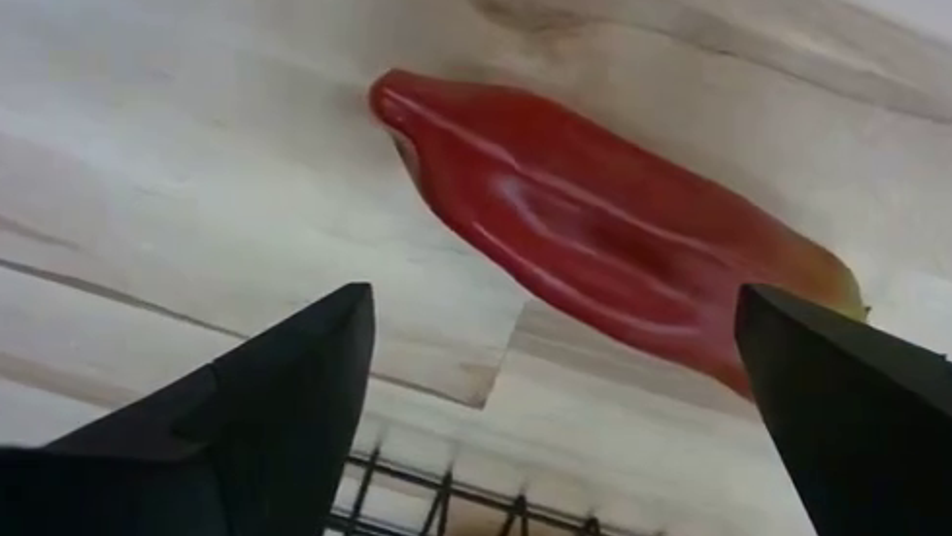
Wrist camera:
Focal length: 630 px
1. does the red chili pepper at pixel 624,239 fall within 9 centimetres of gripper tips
yes
